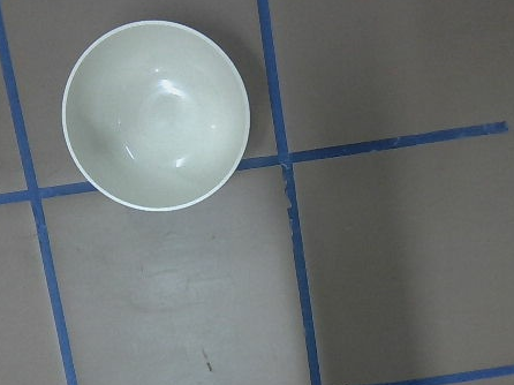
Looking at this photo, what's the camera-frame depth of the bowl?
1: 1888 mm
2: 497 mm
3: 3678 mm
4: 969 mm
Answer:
2
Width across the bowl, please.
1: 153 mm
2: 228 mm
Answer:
1
